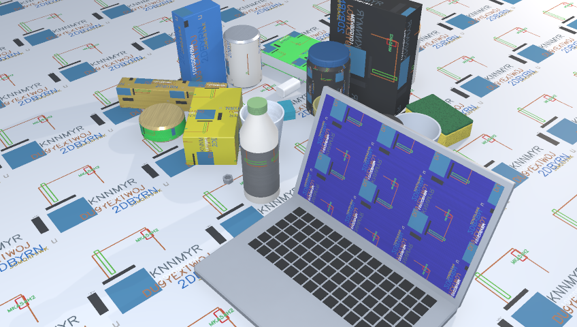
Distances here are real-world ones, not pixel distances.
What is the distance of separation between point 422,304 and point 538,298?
0.167m

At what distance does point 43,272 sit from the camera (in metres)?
0.904

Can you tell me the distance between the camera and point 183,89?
1.184 metres

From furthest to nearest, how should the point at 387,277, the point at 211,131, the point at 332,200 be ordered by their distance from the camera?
1. the point at 211,131
2. the point at 332,200
3. the point at 387,277

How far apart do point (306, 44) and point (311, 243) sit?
0.571 meters

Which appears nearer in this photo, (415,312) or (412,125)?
(415,312)

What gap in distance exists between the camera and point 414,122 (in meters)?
1.058

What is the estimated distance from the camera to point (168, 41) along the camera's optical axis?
1425 mm

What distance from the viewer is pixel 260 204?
3.305 feet

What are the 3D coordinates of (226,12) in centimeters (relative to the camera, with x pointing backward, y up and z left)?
(-153.2, 37.5, 15.3)

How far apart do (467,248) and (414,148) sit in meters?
0.149

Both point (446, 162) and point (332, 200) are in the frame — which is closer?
point (446, 162)

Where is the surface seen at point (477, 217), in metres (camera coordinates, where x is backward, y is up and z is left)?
(-0.792, -0.070, -0.243)

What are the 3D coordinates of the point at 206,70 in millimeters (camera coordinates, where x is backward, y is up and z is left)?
(-1229, 186, 164)

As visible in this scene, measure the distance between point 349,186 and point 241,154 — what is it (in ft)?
0.577

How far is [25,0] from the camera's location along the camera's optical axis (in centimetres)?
159.9

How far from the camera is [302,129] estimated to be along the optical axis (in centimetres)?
116.0

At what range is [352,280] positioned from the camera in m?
0.868

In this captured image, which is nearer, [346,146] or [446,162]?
[446,162]

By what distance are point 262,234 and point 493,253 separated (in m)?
0.349

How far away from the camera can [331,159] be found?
36.90 inches

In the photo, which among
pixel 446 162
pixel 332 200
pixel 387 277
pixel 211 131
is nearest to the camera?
pixel 446 162

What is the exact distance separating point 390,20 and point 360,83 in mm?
157
